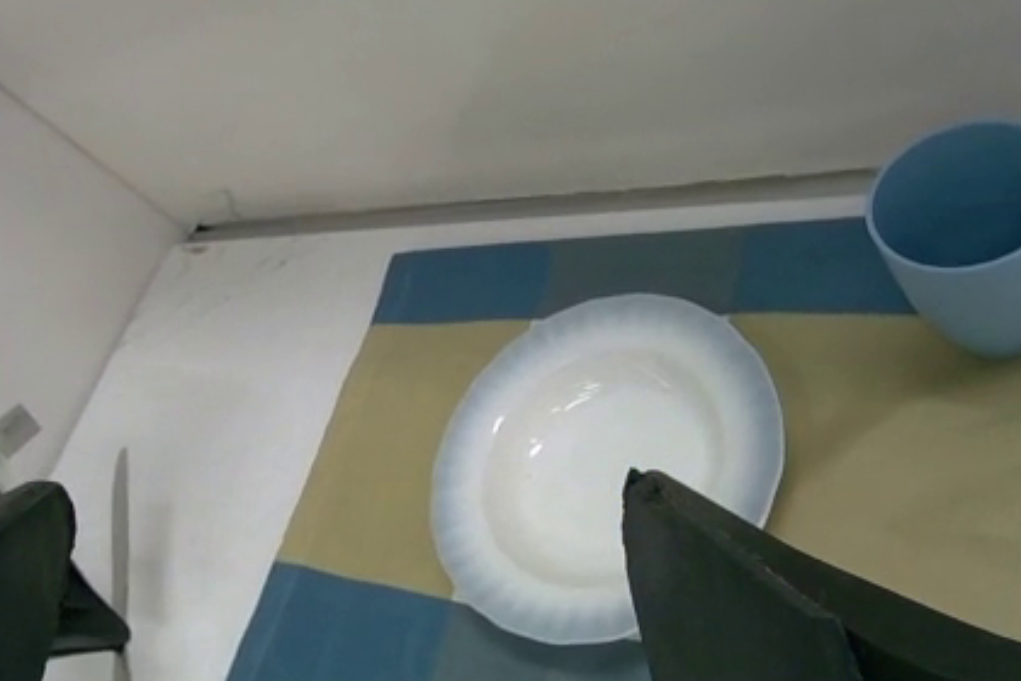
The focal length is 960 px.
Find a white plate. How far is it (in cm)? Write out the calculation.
Location: (621, 383)
Edge pixels: (458, 593), (739, 339)
Apparent size = √((739 - 458)² + (593 - 339)²) = 379 px
Real size ≈ 20.5 cm
Depth = focal length × real size / apparent size = 960 × 20.5 / 379 = 51.9 cm
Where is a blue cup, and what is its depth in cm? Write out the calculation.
Location: (971, 212)
Edge pixels: (972, 125), (972, 351)
Apparent size = 351 - 125 = 226 px
Real size ≈ 10.5 cm
Depth = focal length × real size / apparent size = 960 × 10.5 / 226 = 44.6 cm
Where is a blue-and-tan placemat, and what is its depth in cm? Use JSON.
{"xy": [944, 473], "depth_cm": 44.7}
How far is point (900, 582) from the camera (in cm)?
43.5
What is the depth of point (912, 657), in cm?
7.6
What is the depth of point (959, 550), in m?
0.43
